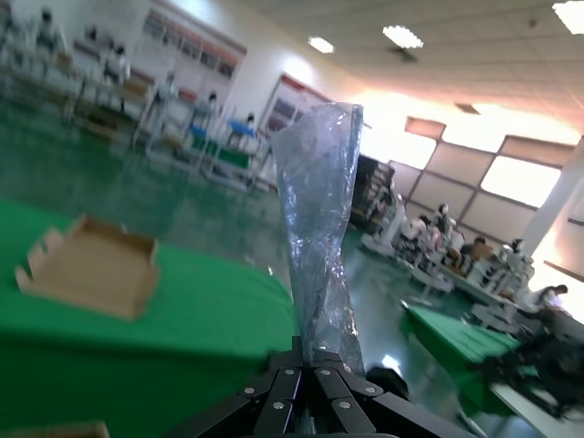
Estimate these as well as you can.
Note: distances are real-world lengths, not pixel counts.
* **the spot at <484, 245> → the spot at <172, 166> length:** 5.0 m
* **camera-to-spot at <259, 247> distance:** 4.3 m
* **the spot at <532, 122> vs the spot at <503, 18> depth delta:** 2.1 m
